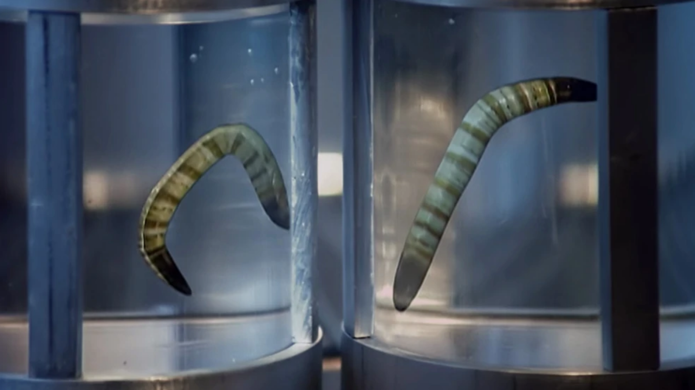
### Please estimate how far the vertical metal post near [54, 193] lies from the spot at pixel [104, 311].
16.1 cm

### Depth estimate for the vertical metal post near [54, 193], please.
101.0 cm

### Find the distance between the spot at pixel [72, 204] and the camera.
101.1 cm

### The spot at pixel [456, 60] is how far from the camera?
112.6 cm

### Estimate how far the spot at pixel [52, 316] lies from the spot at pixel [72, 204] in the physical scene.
6.3 cm

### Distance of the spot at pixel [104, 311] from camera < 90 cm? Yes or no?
no

